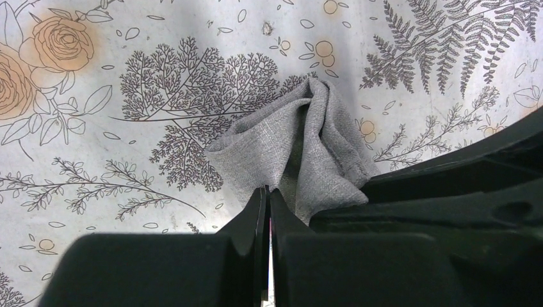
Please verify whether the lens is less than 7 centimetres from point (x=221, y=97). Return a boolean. false
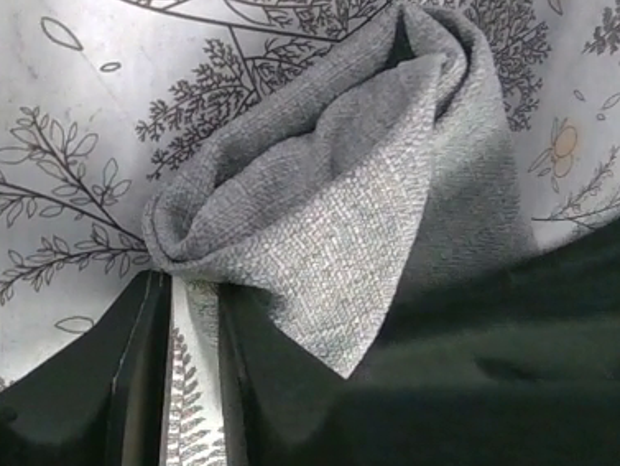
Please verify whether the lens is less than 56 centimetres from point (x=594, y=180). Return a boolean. true
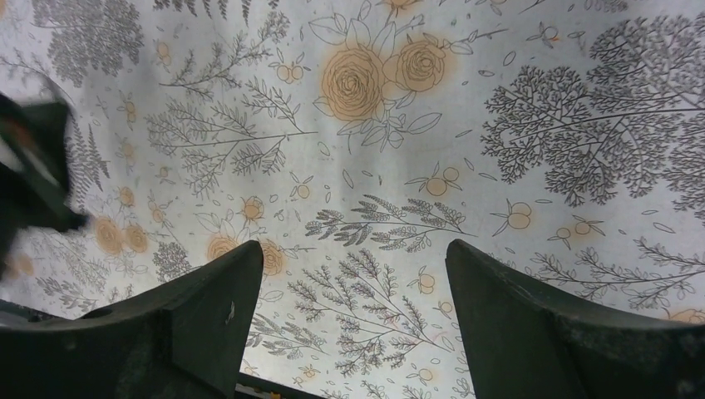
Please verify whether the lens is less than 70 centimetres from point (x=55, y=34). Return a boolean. true
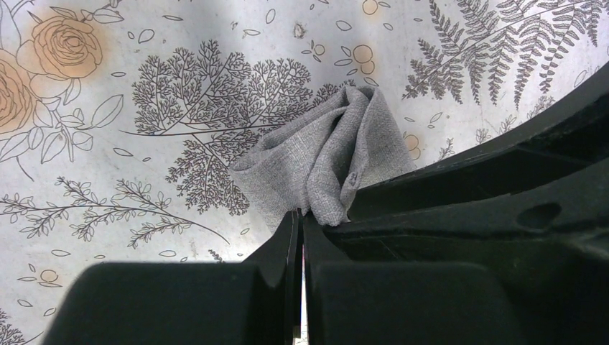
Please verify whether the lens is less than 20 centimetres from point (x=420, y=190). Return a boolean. true
